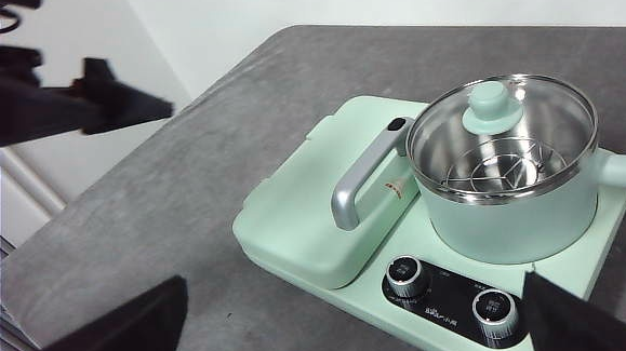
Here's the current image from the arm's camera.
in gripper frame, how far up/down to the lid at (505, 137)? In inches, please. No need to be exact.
down 2
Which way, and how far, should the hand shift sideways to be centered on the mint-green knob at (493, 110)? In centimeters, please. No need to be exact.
right 11
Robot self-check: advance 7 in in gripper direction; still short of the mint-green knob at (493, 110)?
yes
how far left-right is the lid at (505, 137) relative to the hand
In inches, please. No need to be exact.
right 5
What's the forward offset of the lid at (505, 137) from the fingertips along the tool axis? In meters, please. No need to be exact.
0.30
